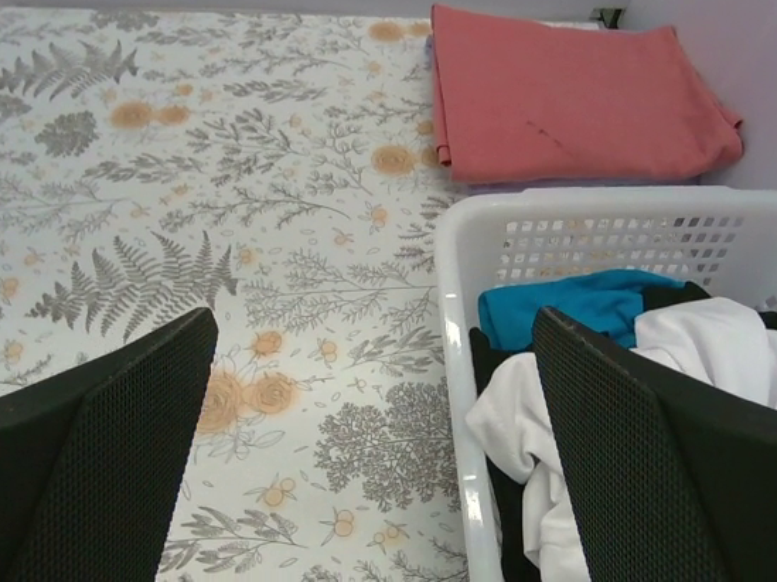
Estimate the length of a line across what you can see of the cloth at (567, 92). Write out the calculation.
Physical size ≈ 24.4 cm
Edge pixels: (434, 94), (708, 90)
Size in pixels = √((708 − 434)² + (94 − 90)²) = 274 px
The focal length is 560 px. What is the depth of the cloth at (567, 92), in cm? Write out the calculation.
Depth = focal length × physical size ÷ size in pixels = 560 × 24.4 ÷ 274 = 49.9 cm
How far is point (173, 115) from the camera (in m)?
0.545
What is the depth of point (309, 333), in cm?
41.3
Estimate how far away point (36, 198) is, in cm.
48.0
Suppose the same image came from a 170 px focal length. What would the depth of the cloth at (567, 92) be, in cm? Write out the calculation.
Depth = focal length × physical size ÷ size in pixels = 170 × 24.4 ÷ 274 = 15.1 cm
